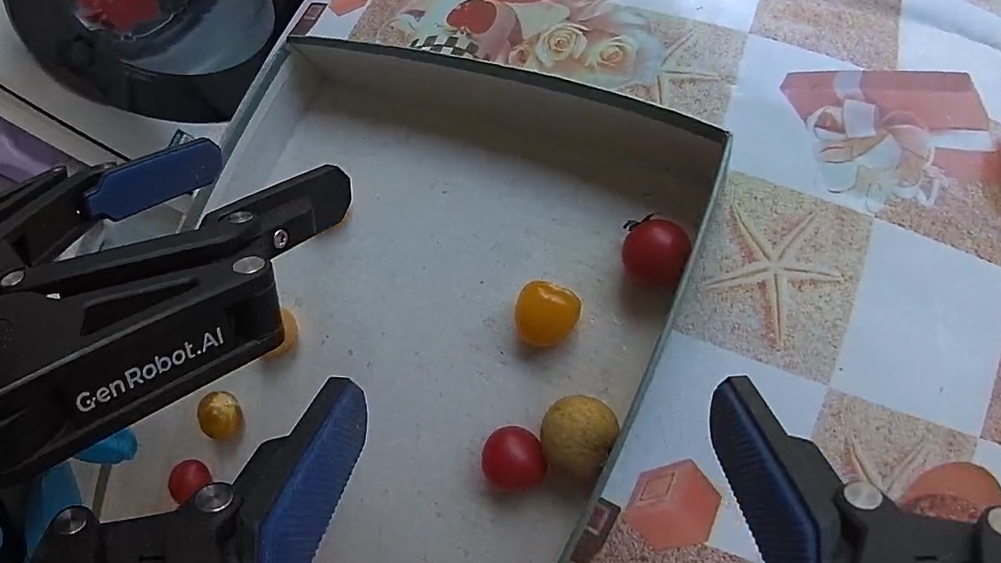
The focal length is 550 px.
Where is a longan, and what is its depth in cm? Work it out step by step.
Pixel: (577, 432)
Opposite edges: (543, 419), (611, 451)
Apparent size = sqrt((611 - 543)^2 + (451 - 419)^2) = 75 px
Physical size ≈ 2.2 cm
Distance from the camera = focal length * physical size / apparent size = 550 * 2.2 / 75 = 16.1 cm
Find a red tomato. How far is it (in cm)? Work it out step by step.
Pixel: (657, 249)
Opposite edges: (651, 287), (661, 216)
Apparent size = sqrt((661 - 651)^2 + (287 - 216)^2) = 72 px
Physical size ≈ 2.3 cm
Distance from the camera = focal length * physical size / apparent size = 550 * 2.3 / 72 = 17.6 cm
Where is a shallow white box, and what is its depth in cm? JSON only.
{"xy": [516, 81], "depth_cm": 19.2}
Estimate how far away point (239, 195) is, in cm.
23.7
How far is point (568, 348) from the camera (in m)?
0.185
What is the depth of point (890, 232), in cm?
16.7
